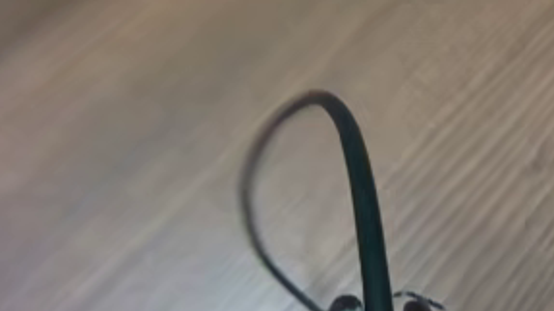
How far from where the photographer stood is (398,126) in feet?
1.30

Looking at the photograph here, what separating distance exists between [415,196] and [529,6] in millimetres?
162

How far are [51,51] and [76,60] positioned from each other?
0.02 m

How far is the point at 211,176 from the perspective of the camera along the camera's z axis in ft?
1.33

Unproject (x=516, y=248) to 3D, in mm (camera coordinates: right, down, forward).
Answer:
(141, 55, 356)

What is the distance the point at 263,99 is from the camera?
41.9 centimetres

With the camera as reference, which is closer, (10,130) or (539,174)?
(539,174)

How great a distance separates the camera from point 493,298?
348 millimetres

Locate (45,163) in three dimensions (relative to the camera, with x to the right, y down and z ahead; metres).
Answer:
(-0.142, 0.003, 0.429)

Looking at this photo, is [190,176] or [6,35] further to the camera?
[6,35]

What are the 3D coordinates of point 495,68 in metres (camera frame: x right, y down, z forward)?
(0.146, -0.058, 0.399)

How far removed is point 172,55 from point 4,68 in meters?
0.11

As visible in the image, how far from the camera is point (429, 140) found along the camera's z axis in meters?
0.39

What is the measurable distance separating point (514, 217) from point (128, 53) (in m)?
0.28

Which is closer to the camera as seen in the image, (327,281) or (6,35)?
(327,281)

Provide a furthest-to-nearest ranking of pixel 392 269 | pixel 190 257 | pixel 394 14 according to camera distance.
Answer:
pixel 394 14 → pixel 190 257 → pixel 392 269

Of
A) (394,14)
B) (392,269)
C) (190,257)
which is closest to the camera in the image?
(392,269)

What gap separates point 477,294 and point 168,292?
177mm

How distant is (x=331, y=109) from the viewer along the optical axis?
404 millimetres

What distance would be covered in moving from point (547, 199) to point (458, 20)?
0.456ft

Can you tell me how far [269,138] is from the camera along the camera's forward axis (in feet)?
1.34

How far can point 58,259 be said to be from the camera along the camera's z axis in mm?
403

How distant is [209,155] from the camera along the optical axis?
0.41m
